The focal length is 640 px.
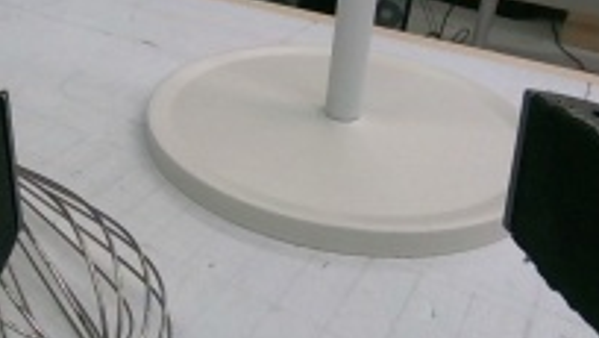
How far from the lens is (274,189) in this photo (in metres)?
0.278

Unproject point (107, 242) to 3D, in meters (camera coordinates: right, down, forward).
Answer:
(-0.077, 0.029, 0.249)

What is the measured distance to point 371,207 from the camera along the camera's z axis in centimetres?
27.6

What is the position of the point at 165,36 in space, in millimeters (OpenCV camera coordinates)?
(-99, -97, 457)

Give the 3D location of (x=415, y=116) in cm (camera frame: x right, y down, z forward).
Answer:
(6.1, -2.9, 35.8)

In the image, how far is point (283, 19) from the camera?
518mm

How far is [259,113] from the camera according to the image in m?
0.340

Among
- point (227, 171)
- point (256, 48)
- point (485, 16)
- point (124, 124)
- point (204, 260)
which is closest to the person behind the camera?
point (204, 260)

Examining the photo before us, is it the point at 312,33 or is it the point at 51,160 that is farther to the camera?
the point at 312,33

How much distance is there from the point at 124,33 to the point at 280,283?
0.926 ft

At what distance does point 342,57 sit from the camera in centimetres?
32.8

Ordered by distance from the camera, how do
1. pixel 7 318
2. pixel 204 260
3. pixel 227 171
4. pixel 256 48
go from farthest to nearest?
pixel 256 48
pixel 227 171
pixel 204 260
pixel 7 318

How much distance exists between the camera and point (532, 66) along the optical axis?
18.94 inches

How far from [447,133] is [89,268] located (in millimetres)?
199

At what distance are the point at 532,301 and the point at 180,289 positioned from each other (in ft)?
0.429

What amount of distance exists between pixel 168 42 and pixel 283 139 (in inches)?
6.84

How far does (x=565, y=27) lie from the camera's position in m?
2.560

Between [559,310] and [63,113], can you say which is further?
[63,113]

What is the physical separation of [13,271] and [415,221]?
0.158 meters

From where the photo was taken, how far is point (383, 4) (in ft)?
5.887

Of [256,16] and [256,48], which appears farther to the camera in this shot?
[256,16]

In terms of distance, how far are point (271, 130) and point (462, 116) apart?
11.0 cm

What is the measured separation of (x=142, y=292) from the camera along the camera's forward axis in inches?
9.11
